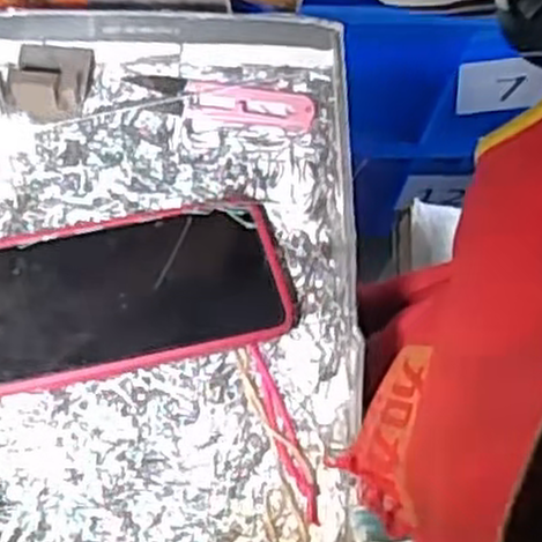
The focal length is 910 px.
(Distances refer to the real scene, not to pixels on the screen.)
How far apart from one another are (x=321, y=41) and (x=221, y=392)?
196 mm

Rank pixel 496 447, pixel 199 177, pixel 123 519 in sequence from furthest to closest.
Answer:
pixel 199 177 → pixel 123 519 → pixel 496 447

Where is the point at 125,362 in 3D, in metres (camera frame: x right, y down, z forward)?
(-0.067, 0.042, 0.412)

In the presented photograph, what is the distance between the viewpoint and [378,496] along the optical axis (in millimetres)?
370

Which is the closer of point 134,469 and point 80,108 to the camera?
point 134,469

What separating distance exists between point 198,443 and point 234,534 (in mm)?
45

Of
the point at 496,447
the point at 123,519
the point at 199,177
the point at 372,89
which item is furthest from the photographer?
the point at 372,89

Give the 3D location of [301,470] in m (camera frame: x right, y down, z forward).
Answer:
(0.014, 0.094, 0.420)

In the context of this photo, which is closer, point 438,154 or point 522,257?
point 522,257

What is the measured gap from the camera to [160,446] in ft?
1.375

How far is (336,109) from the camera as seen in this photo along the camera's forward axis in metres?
0.495

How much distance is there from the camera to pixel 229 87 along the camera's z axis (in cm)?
49.7

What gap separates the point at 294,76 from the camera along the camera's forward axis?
503mm

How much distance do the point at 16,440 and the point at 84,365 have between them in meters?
0.045

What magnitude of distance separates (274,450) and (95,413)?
85 mm

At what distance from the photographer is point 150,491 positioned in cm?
41.0

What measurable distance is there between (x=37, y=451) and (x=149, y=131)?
7.08 inches

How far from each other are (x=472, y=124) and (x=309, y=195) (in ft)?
1.750

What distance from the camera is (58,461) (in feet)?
1.318

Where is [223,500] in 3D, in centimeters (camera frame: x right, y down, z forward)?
(-2.2, 10.7, 41.4)

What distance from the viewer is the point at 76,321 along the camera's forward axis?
1.371ft

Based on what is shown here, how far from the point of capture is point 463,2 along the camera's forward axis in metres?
0.406
